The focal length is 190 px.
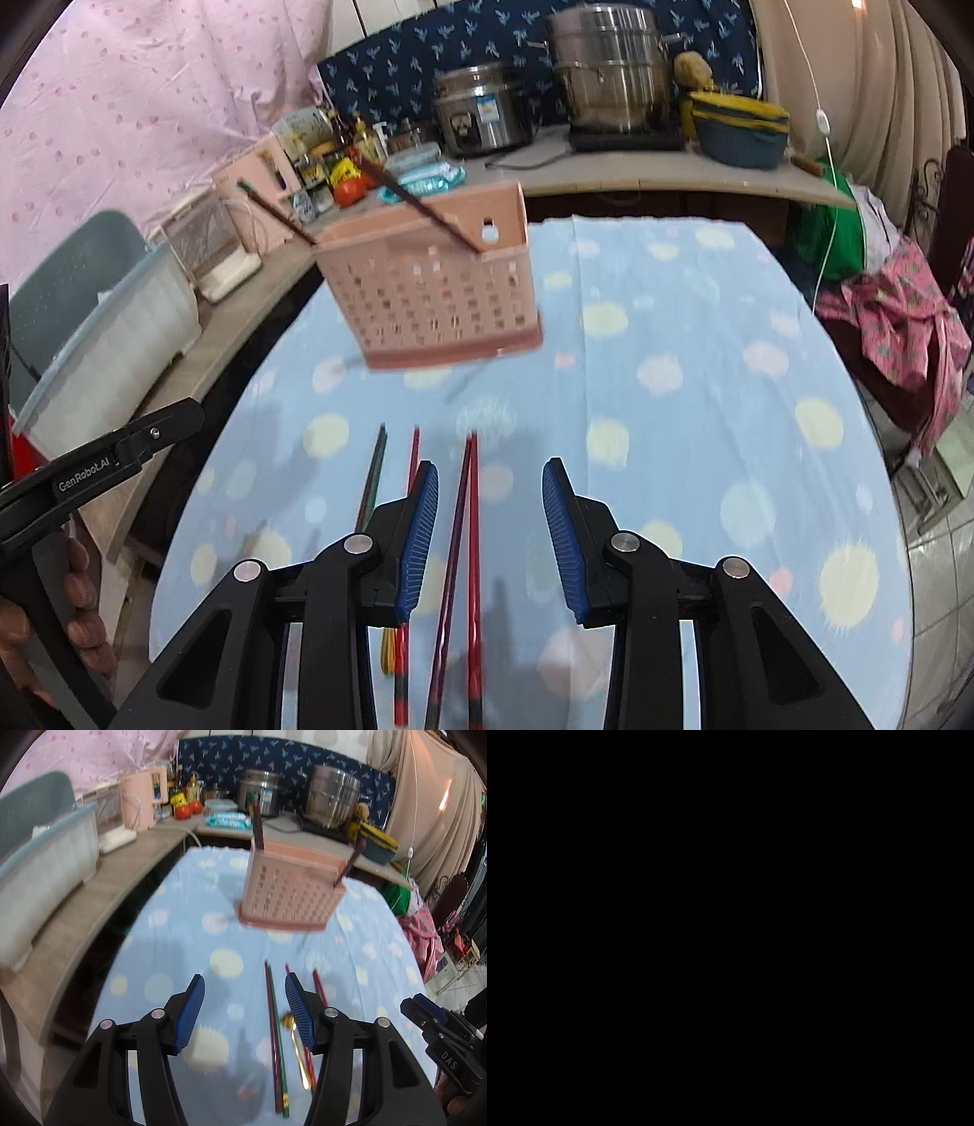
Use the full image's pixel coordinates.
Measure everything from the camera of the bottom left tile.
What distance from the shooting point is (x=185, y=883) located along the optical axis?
407mm

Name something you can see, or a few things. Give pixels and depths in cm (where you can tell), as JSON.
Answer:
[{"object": "pink perforated utensil holder", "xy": [290, 891], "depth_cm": 28.7}, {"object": "gold spoon", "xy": [296, 1047], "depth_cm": 21.1}, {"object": "blue dotted tablecloth", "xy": [182, 943], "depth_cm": 29.9}, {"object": "wooden counter", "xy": [91, 912], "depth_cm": 26.2}, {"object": "blue dish bin", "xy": [39, 860]}, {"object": "pink kettle", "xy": [143, 799], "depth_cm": 47.3}]

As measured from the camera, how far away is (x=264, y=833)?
0.672 metres

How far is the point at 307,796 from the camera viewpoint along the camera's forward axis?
2.334 feet

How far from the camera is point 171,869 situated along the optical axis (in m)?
0.462

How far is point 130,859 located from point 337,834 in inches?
34.50

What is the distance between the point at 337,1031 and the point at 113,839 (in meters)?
0.655

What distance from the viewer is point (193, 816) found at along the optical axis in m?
0.763

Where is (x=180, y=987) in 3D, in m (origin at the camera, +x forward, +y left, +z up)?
(0.249, 0.090, -0.086)

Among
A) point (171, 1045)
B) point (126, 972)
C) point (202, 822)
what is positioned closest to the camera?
point (171, 1045)

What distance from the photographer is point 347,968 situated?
0.307 metres

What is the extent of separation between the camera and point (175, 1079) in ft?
0.532

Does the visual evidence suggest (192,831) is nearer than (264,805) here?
Yes

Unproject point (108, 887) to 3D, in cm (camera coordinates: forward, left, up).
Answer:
(31.4, 28.8, 8.5)

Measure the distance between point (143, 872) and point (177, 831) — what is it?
265 mm

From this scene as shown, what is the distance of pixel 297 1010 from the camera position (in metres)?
0.092

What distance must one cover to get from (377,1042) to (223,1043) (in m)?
0.202

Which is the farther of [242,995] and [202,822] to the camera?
[202,822]
